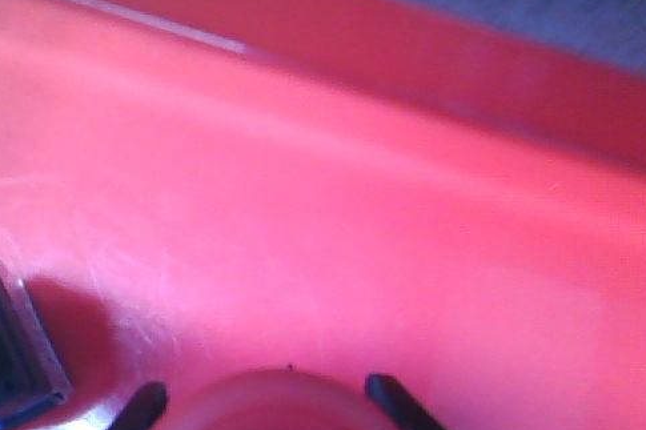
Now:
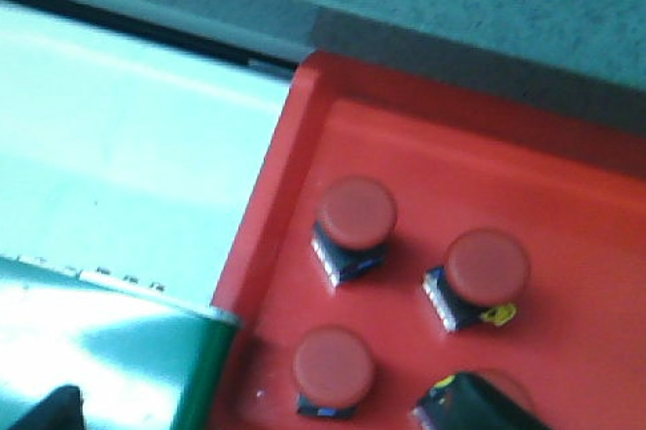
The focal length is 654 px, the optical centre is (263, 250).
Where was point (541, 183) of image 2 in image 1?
[427, 175]
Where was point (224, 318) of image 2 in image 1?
out of view
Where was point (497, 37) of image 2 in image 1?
out of view
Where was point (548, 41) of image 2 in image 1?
out of view
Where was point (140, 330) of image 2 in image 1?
out of view
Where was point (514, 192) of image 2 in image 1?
[373, 197]
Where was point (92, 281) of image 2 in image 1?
out of view
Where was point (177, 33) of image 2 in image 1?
out of view
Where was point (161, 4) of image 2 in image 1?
out of view
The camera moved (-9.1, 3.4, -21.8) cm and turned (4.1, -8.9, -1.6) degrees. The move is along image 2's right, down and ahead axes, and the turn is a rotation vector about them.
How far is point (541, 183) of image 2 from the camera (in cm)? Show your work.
In image 1: (427, 175)
Lens distortion: small
With the camera's turn undone = (427, 175) rotated by (-4.1, 8.9, 1.6) degrees = (541, 226)
Parallax in y = 226 - 183 = 43 px
Pixels from centre = 226 - 250 = -24 px
Depth = (focal length · move down - pixels from centre · move ahead) / parallax = (654 · 3.4 - (-24) · (-21.8)) / 43 = (2223.6 - 523.2) / 43 = 1700.4 / 43 = 39.5 cm
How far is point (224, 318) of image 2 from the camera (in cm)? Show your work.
In image 1: out of view, so can't triangulate
Depth by eye ≈ 30.4 cm
